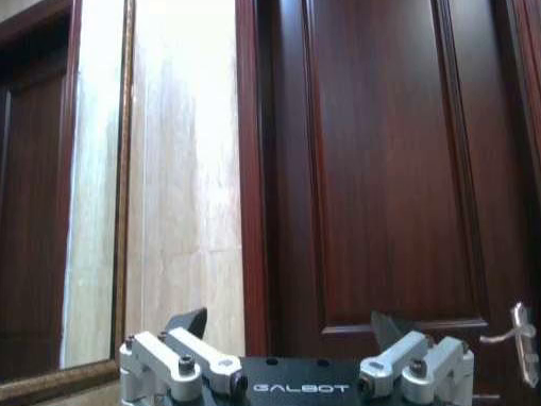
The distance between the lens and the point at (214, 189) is 115.9 centimeters.
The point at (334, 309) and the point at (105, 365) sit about 64.7 centimeters from each other.
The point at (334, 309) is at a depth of 106.4 centimeters.
